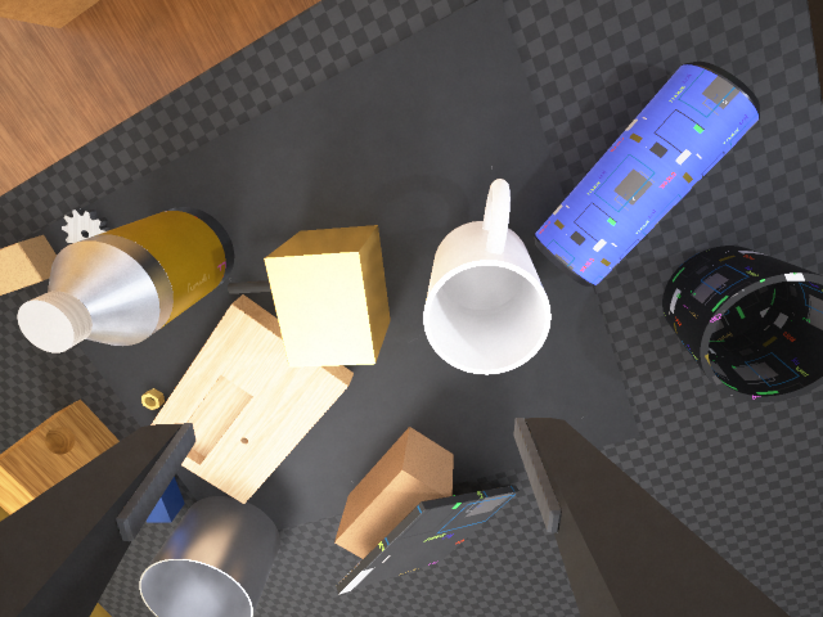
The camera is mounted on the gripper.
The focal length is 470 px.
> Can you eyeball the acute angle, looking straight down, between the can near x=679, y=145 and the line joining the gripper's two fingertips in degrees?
54°.
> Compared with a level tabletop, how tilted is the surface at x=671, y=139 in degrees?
24°.
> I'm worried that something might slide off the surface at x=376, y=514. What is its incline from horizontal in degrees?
0°.
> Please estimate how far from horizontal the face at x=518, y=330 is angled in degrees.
90°.
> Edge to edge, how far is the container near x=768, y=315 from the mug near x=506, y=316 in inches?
3.8 inches.
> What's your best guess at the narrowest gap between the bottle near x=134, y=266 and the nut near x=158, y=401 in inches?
4.5 inches.
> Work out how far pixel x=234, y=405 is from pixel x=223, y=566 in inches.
5.6 inches.
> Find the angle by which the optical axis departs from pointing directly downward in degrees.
24°.
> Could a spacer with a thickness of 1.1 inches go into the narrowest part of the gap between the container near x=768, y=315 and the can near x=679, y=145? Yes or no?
Yes.
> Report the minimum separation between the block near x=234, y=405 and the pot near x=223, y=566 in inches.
0.8 inches.
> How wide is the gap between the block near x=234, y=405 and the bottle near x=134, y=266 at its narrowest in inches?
0.7 inches.
